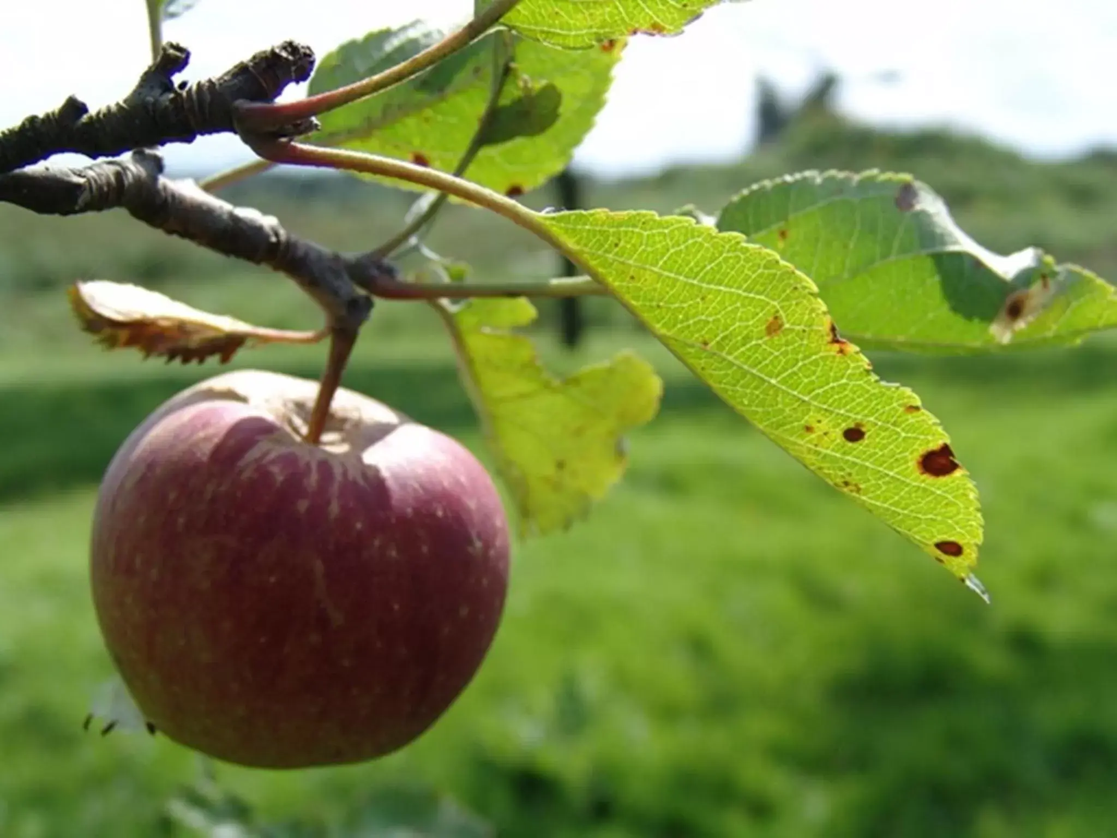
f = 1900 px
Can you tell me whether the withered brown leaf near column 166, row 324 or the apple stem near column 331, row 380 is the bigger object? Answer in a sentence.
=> The withered brown leaf is larger.
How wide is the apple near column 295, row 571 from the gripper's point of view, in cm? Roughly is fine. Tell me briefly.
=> Just about 7 cm.
